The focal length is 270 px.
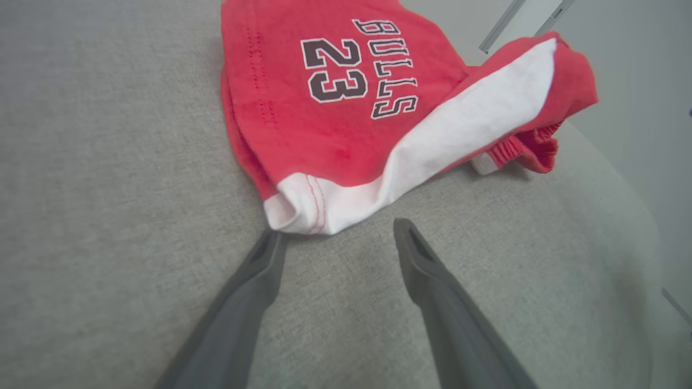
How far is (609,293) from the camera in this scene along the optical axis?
0.176 m

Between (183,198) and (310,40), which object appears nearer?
(183,198)

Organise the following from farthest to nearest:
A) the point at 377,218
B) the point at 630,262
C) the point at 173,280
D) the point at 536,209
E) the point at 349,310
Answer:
the point at 630,262 → the point at 536,209 → the point at 377,218 → the point at 349,310 → the point at 173,280

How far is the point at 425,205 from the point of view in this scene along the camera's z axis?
141mm

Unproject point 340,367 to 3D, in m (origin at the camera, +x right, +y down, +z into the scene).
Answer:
(-0.002, 0.055, 0.090)

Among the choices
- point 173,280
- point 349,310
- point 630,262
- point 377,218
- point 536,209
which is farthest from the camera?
point 630,262

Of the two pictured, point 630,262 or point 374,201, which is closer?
point 374,201

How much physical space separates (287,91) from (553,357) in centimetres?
18.3

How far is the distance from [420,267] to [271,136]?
3.14 inches

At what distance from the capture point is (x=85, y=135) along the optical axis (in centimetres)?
9.1

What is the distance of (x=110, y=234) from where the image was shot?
3.11 inches

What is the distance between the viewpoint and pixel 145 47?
12.7 centimetres

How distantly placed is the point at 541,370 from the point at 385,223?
0.327ft

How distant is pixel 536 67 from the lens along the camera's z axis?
13.8cm

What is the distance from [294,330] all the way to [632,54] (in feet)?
3.649

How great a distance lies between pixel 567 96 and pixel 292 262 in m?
0.171

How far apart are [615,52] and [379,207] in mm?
1067

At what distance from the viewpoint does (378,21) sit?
0.142m

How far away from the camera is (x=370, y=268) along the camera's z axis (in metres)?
0.115

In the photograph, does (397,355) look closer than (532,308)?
Yes

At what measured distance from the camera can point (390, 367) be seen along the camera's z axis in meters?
0.098

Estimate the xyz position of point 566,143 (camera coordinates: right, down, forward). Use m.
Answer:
(0.248, -0.072, 0.288)

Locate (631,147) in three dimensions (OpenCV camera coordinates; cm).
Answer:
(82.0, -17.6, 71.9)
